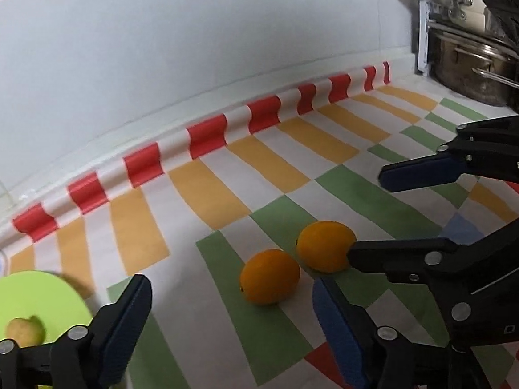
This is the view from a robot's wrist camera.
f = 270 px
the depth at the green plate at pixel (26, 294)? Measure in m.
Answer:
0.173 m.
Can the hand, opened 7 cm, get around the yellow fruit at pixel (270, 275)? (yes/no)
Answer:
Yes.
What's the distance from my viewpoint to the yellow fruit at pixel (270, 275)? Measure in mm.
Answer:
148 mm.
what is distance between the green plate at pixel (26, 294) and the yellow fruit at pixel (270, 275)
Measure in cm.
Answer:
19.9 cm.
